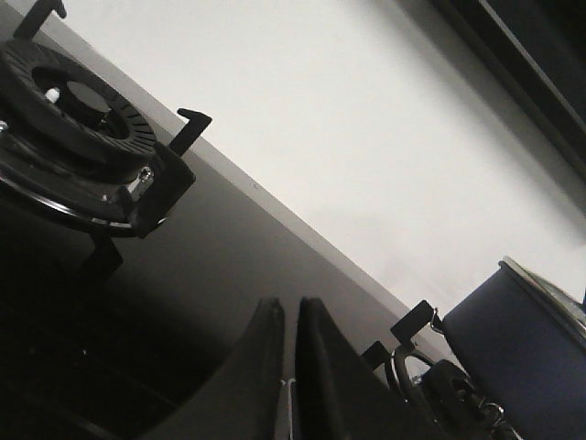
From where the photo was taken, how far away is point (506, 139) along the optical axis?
2.013 feet

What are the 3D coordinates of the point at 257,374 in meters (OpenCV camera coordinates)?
(-0.006, 0.029, 0.077)

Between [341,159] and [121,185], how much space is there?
35.7 centimetres

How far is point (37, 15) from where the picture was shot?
1.134ft

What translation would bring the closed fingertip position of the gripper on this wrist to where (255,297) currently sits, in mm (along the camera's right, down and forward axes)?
(-28, 40, 227)

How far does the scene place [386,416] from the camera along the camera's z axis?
66 millimetres

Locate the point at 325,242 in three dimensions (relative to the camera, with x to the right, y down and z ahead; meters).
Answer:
(0.045, 0.057, 0.633)

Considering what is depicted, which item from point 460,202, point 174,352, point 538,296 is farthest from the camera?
point 460,202

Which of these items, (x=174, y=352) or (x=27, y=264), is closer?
(x=27, y=264)

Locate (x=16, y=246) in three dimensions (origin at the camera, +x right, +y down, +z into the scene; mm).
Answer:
(-128, 21, 212)

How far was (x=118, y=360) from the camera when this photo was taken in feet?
0.667

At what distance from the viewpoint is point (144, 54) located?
544mm

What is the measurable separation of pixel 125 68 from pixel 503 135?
49.3cm

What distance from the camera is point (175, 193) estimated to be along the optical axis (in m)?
0.264

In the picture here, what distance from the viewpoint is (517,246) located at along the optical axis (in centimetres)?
67.4

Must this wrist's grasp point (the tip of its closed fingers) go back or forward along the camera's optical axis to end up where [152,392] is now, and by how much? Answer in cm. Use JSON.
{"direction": "forward", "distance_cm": 8.7}

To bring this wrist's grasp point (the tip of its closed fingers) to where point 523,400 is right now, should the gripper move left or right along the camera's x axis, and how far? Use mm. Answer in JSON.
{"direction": "right", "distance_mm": 177}

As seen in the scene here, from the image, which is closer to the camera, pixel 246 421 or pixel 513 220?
pixel 246 421

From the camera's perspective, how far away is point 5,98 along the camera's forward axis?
26.3 centimetres

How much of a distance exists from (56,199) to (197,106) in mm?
339

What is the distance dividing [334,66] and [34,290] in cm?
44.6

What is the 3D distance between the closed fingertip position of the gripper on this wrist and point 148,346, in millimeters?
134

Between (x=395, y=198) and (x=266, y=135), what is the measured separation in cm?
20.0

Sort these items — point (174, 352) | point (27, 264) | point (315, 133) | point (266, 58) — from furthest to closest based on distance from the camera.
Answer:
point (315, 133) → point (266, 58) → point (174, 352) → point (27, 264)

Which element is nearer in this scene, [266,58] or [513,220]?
[266,58]

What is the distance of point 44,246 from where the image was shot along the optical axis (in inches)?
8.85

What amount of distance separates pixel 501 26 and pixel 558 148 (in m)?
0.208
